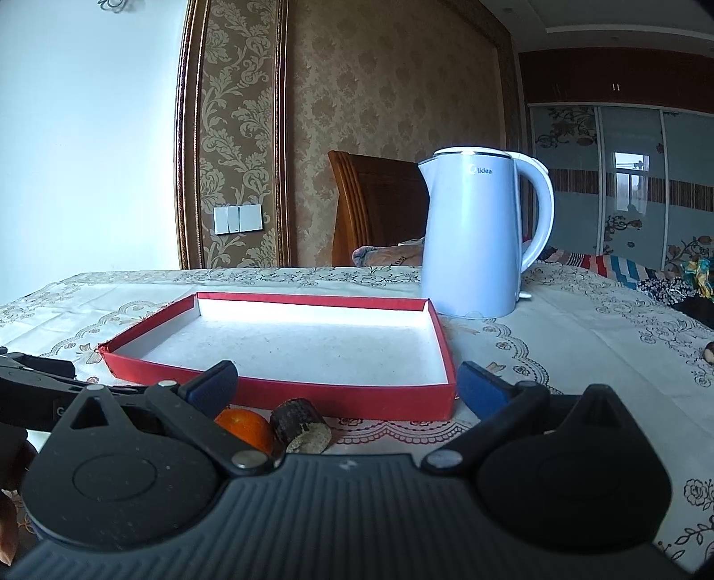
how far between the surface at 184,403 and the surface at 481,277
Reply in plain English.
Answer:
Around 41.3 cm.
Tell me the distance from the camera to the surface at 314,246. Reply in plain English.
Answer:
I'd say 135.6 cm.
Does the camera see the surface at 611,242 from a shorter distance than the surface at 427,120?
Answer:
no
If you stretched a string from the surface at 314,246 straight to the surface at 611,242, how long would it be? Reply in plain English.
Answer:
~310.2 cm
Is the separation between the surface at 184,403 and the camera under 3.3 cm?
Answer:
no
